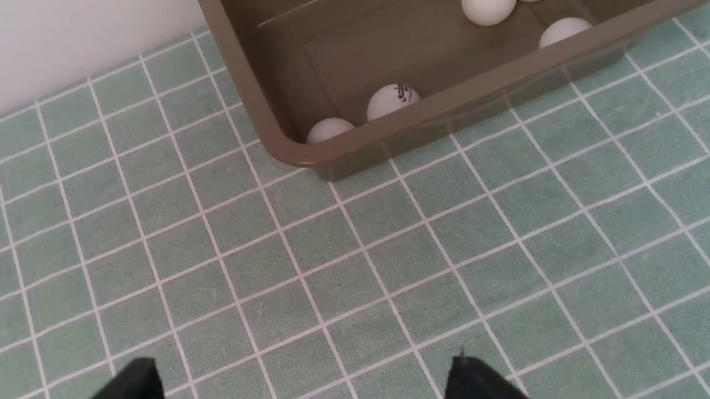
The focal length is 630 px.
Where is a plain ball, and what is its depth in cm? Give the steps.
Location: (490, 13)
Endpoints: (461, 4), (515, 4)
Size in the image = 515 - 461 = 54 px
Real size ≈ 3.9 cm
Distance from the camera = focal length * real size / size in the image = 630 * 3.9 / 54 = 45.5 cm
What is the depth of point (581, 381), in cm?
38.7
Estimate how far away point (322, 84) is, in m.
0.500
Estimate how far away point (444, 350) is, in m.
0.407
